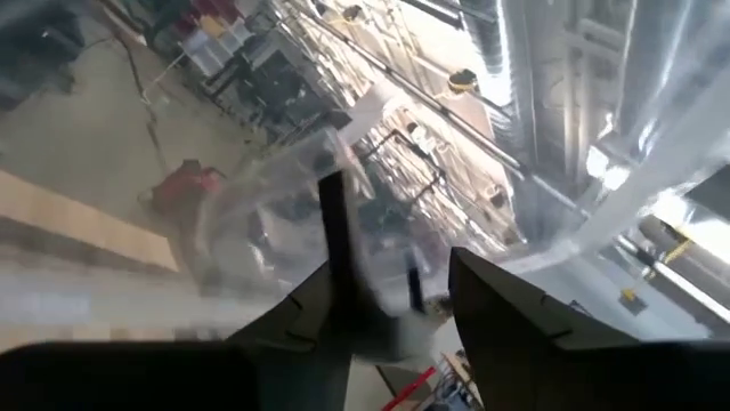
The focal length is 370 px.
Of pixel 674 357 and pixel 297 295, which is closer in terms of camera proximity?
pixel 674 357

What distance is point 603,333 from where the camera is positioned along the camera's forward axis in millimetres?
60

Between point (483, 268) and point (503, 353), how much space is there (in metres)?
0.021

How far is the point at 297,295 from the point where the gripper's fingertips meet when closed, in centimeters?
4.3

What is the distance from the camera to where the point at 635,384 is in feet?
0.140

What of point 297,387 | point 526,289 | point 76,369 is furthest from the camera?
point 526,289

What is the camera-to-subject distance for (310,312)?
0.224ft

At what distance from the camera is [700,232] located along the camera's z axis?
2859mm

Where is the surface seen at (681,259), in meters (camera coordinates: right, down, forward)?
(2.591, 0.453, 2.997)

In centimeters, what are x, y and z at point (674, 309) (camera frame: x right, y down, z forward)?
(254.6, 86.6, 301.0)

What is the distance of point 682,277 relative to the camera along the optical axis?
2985 mm

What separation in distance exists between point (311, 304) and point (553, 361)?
0.042 meters

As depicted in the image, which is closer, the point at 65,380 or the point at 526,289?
the point at 65,380

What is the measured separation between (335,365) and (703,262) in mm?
3938

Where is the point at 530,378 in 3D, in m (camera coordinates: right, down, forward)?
(0.029, 0.030, 0.064)

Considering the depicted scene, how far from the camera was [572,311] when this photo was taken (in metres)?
0.068

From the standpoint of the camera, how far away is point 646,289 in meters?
3.121

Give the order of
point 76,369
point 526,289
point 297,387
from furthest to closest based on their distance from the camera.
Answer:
point 526,289 → point 297,387 → point 76,369

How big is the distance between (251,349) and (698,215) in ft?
12.580

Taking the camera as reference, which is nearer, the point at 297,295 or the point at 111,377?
the point at 111,377

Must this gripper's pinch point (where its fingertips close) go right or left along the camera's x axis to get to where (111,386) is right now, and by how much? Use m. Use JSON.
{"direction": "left", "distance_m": 0.035}

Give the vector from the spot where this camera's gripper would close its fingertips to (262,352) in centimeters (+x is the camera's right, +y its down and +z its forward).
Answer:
(-2.2, -0.2, -6.9)

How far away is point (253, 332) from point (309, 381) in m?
0.013

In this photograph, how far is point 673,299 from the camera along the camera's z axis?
3026mm

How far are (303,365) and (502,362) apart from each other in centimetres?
4.1

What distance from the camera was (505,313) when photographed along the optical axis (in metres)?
0.072
